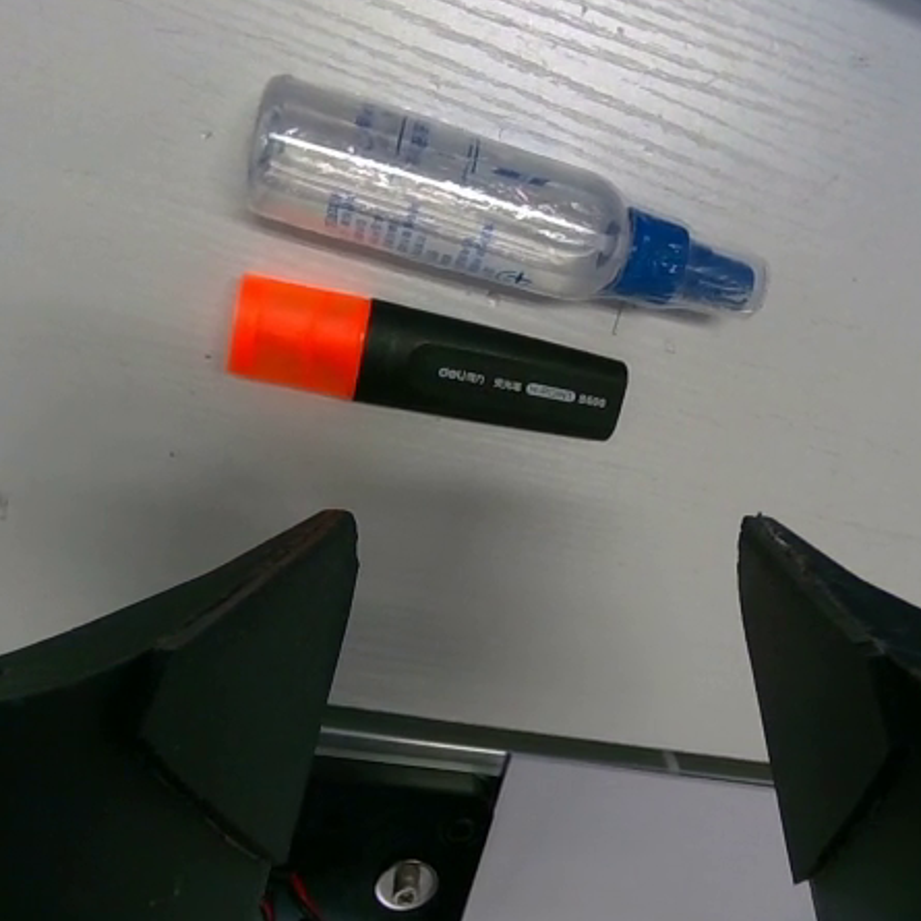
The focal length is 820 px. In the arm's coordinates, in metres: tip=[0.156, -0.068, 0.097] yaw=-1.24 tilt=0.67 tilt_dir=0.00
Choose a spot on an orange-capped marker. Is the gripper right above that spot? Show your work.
Orange-capped marker: pixel (429, 367)
Where the gripper would land: (481, 428)
Gap right in the image: about -0.014 m
Gap up in the image: about 0.018 m
Image right, in the arm's axes = (cos(yaw), sin(yaw)) = (cos(-1.24), sin(-1.24)) = (0.325, -0.946)
Image up, in the arm's axes = (-sin(yaw), cos(yaw)) = (0.946, 0.325)
Move = gap right * image right + gap up * image up = -0.014 * (0.325, -0.946) + 0.018 * (0.946, 0.325) = (0.012, 0.019) m
New position = tip + move = (0.156, -0.068) + (0.012, 0.019) = (0.168, -0.049) m
Distance to move = sqrt(0.012^2 + 0.019^2) = 0.022 m
Lined up (within 0.02 m)? 0.022 >= 0.02, so no
